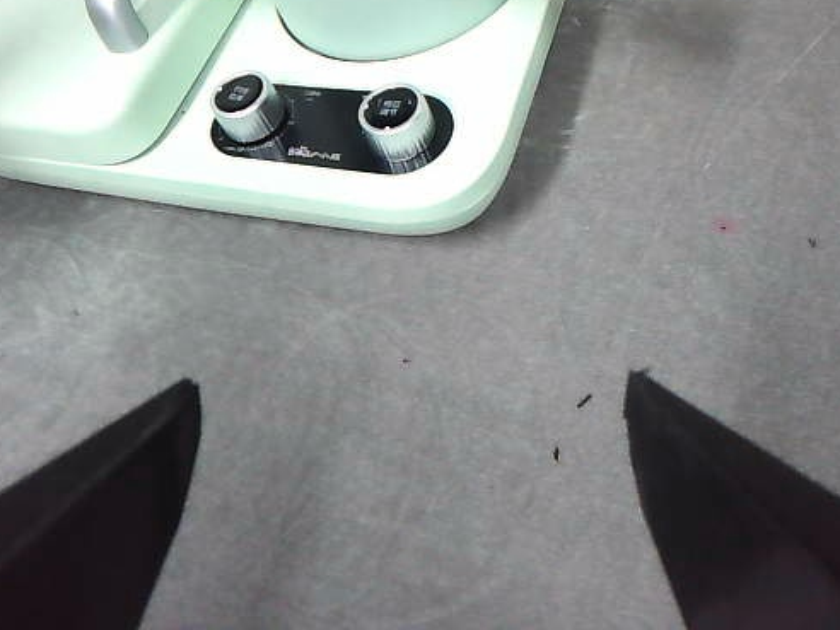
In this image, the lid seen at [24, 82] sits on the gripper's left.
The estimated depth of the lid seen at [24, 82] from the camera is 423 mm.
